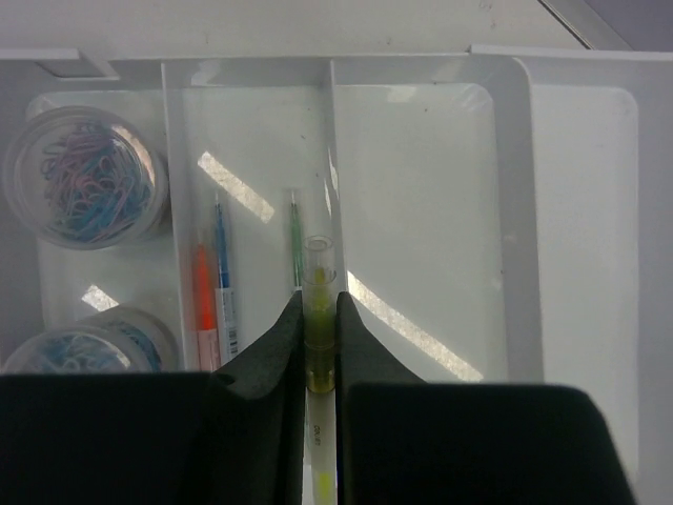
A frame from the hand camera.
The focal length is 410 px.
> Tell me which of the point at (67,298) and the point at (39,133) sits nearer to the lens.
The point at (39,133) is in front.
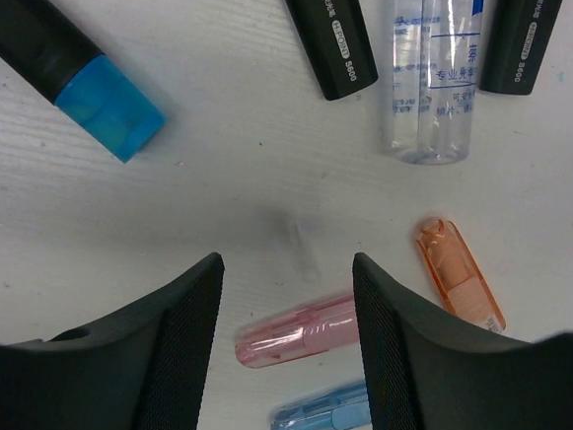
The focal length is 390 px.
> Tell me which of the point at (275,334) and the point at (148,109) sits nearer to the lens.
The point at (148,109) is in front.
